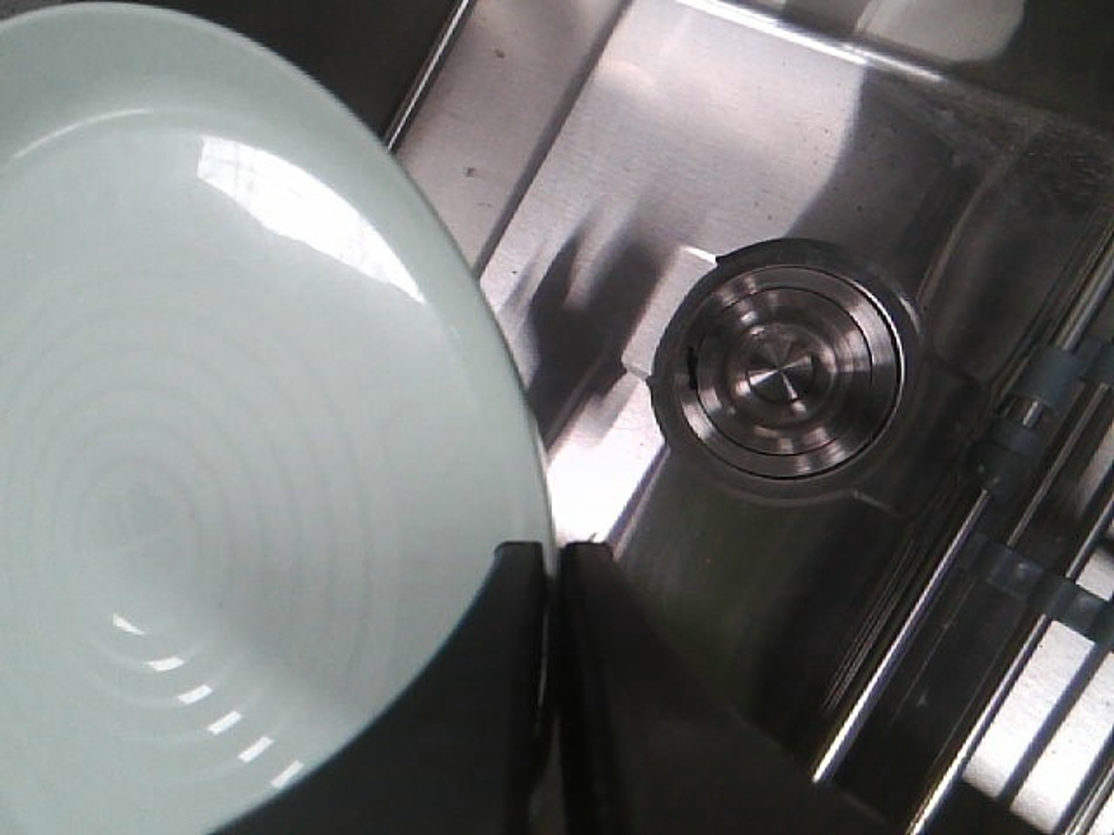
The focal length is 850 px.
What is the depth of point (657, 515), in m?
0.429
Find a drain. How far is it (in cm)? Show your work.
Location: (778, 366)
Edges: (716, 471), (850, 261)
Size in the image = √((850 - 716)² + (471 - 261)²) = 249 px
Real size ≈ 12.0 cm
Depth = focal length · real size / size in the image = 850 · 12.0 / 249 = 41.0 cm
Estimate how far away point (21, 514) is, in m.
0.156
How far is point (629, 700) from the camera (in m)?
0.078
